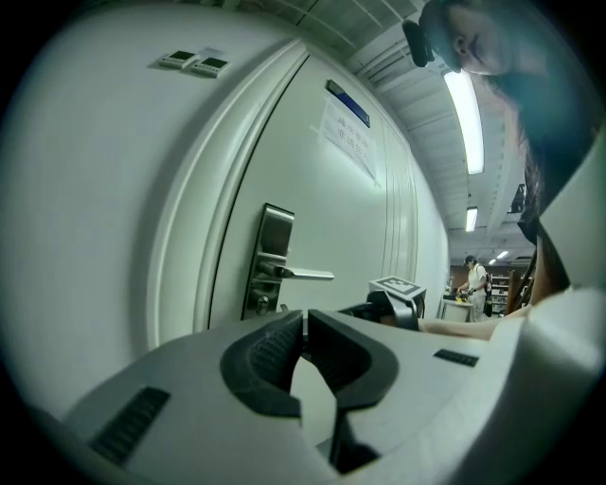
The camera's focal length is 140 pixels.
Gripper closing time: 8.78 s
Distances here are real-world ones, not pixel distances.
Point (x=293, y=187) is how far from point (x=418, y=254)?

35.8 inches.

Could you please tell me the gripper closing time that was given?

The gripper closing time given is 8.78 s.

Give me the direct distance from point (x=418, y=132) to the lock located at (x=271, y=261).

79.0 inches.

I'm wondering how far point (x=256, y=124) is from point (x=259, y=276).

13.7 inches.

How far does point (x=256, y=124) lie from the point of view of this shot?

10.8 inches.

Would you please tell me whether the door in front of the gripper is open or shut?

The door appears to be shut.

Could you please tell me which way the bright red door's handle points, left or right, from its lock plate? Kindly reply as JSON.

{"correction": "The door is white or pale, not bright red.", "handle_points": "right"}

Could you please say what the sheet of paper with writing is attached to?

The door

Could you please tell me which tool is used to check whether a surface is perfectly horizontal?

A spirit level

